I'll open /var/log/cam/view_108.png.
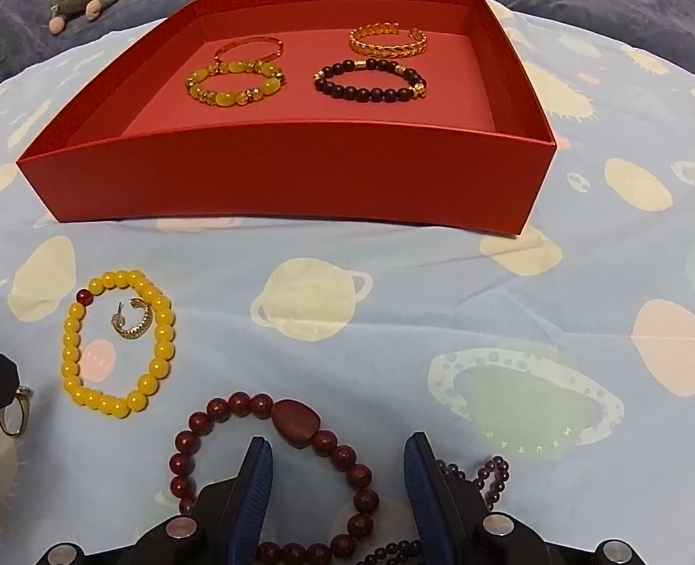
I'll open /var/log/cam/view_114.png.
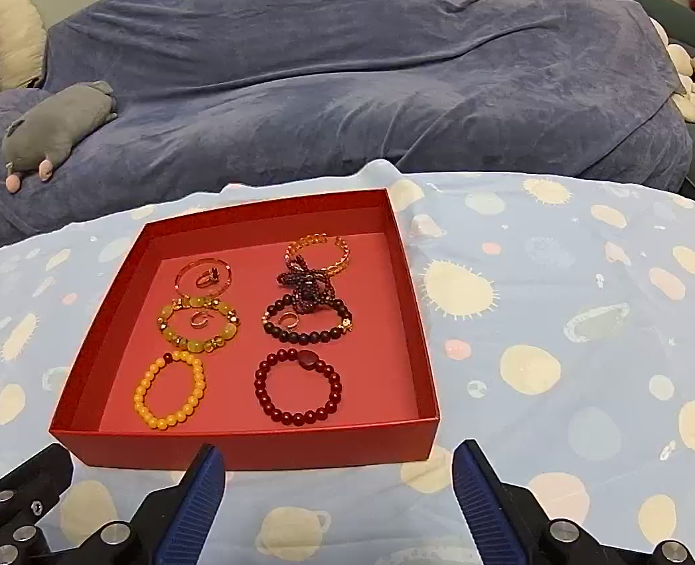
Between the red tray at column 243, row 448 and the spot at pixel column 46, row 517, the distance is 174 millimetres.
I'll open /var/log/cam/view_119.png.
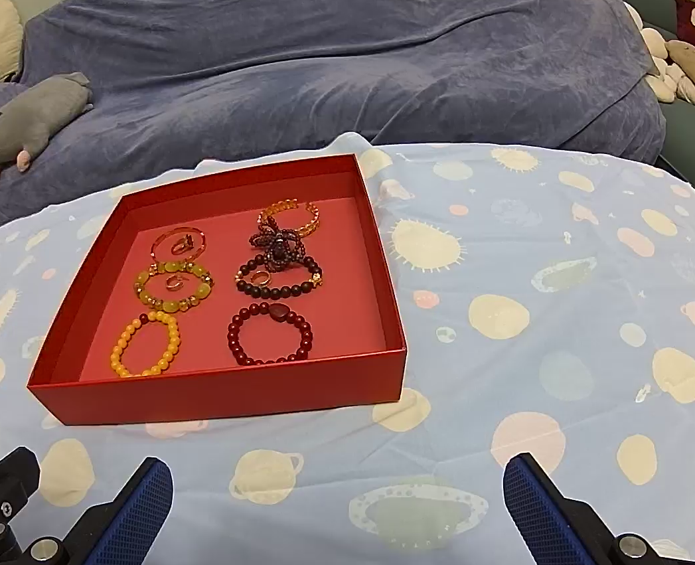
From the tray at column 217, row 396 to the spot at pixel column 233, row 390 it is 12 millimetres.
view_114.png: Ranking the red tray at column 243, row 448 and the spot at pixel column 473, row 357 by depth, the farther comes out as the spot at pixel column 473, row 357.
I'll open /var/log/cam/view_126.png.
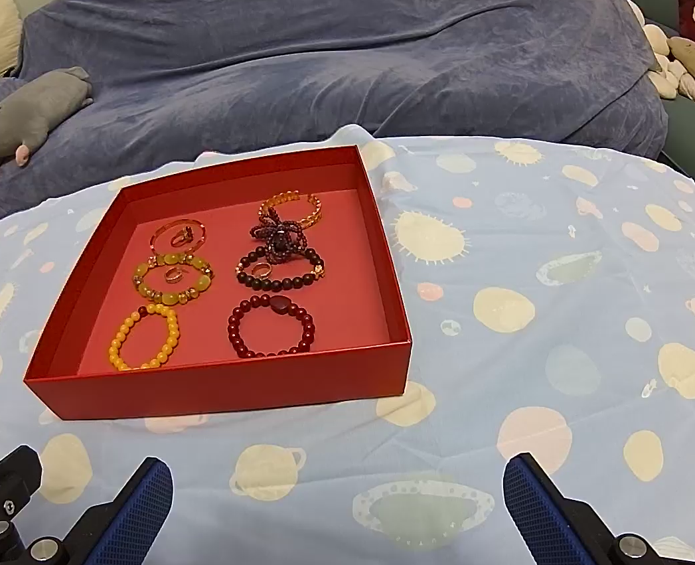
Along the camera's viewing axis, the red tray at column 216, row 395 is 216 millimetres out.
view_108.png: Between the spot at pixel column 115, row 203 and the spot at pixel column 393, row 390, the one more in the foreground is the spot at pixel column 393, row 390.
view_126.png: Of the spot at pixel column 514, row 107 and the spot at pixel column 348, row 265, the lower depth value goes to the spot at pixel column 348, row 265.
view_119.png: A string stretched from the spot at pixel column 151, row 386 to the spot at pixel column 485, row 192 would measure 370 millimetres.
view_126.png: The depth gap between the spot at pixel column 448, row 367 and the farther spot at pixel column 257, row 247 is 100 millimetres.
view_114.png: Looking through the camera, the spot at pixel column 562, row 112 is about 855 millimetres away.
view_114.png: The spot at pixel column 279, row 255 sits 390 millimetres from the camera.
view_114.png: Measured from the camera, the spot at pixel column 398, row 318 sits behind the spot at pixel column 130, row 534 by 252 millimetres.
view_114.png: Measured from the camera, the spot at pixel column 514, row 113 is 856 millimetres away.
